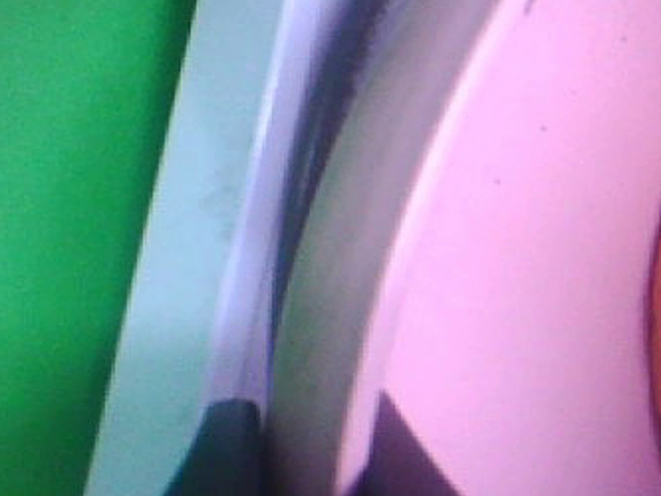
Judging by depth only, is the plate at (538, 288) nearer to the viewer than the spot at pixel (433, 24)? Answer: no
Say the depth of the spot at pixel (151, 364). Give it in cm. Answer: The camera is 17.4 centimeters from the spot at pixel (151, 364).
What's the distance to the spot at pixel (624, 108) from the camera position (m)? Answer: Roughly 0.153 meters.
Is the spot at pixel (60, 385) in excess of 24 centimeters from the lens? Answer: no
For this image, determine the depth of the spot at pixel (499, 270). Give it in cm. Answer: Its depth is about 14.5 centimeters.
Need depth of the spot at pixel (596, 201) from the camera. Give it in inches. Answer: I'd say 6.1 inches.
